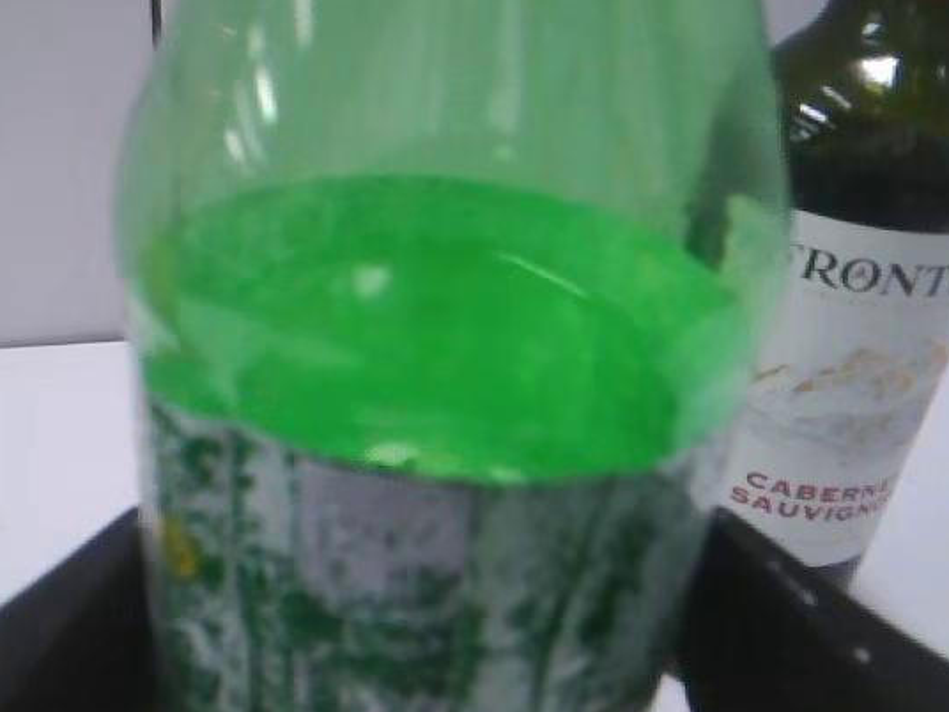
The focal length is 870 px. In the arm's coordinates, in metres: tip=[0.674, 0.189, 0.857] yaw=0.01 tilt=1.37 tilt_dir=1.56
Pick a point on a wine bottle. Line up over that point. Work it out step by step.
Wine bottle: pixel (868, 293)
Spot straight below the gripper: below the picture
Gap right in the picture: about 0.088 m
Gap up in the picture: about 0.072 m
Picture right, in the arm's axes = (cos(yaw), sin(yaw)) = (cos(0.01), sin(0.01)) = (1.000, 0.010)
Picture up, in the arm's axes = (-sin(yaw), cos(yaw)) = (-0.010, 1.000)
Move = gap right * picture right + gap up * picture up = 0.088 * (1.000, 0.010) + 0.072 * (-0.010, 1.000) = (0.087, 0.073) m
Target = tip + move = (0.674, 0.189) + (0.087, 0.073) = (0.761, 0.262) m
Length of the move = sqrt(0.087^2 + 0.073^2) = 0.114 m
Lined up already (within 0.02 m)? 0.114 >= 0.02, so no
